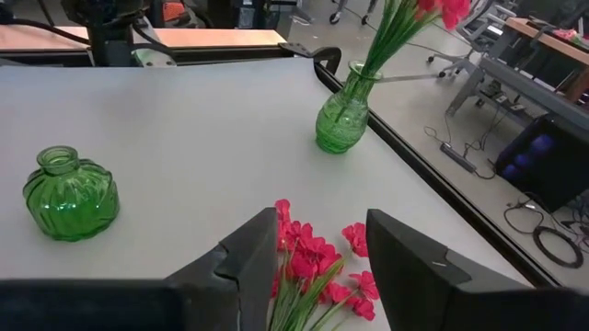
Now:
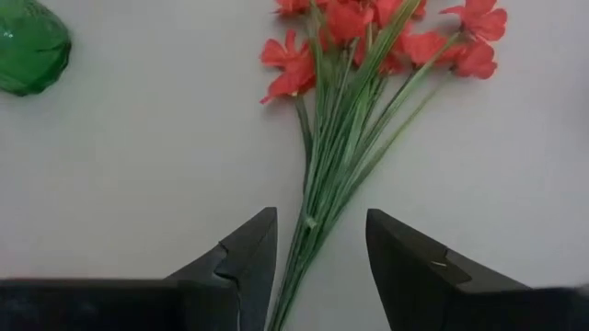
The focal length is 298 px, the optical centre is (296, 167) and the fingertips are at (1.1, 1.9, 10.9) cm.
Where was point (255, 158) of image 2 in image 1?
out of view
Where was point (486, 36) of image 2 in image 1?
[370, 295]
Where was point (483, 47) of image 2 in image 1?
[369, 302]
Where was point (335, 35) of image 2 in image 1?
[294, 272]
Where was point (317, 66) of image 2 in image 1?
[280, 286]
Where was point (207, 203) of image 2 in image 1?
out of view
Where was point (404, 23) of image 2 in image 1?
[332, 276]
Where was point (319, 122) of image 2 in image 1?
[275, 322]
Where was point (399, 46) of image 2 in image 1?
[327, 288]
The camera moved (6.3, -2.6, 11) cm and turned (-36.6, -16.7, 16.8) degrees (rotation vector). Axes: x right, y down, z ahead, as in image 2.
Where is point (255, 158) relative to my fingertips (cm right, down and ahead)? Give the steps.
Match in image 1: out of view, so can't triangulate
Depth by eye: about 18.0 cm
Right of the camera = (x - centre x) * depth / focal length = (255 - 296) * 18.0 / 298 = -2.5 cm
Down from the camera = (y - centre y) * depth / focal length = (158 - 167) * 18.0 / 298 = -0.5 cm
From the fingertips = (right, down, depth) - fingertips = (-2.5, -0.5, 18.0) - (1.1, 1.9, 10.9) = (-3.6, -2.4, 7.1) cm
Between the fingers? no
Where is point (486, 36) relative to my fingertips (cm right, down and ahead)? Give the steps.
Match in image 1: (370, 295)
Lens distortion: small, but the shift is too small to rely on once the turn is undone
Depth by eye: about 16.2 cm
Right of the camera: about 10.5 cm
Down from the camera: about -7.2 cm
From the fingertips = (right, down, depth) - fingertips = (10.5, -7.2, 16.2) - (1.1, 1.9, 10.9) = (9.4, -9.1, 5.3) cm
Between the fingers? no
